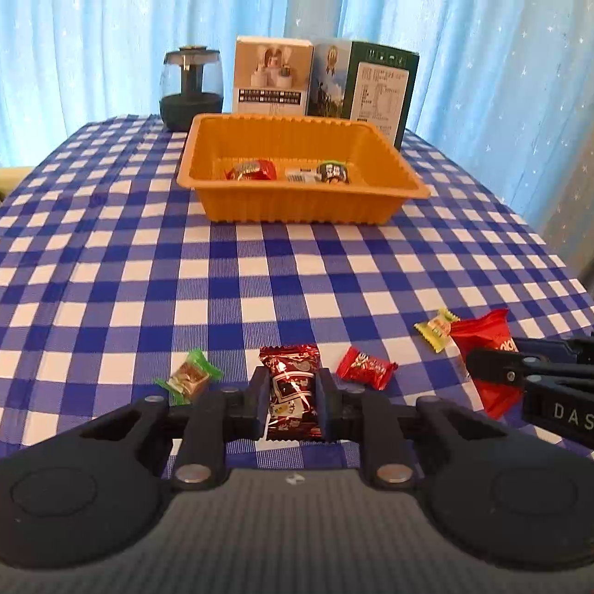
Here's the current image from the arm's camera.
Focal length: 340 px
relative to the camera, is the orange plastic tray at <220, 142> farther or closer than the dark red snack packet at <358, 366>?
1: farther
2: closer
1
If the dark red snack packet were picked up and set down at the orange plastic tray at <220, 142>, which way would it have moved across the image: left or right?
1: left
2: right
1
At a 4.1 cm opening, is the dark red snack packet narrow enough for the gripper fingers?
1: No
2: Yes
2
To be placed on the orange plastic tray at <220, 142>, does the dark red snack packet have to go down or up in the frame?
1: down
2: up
2
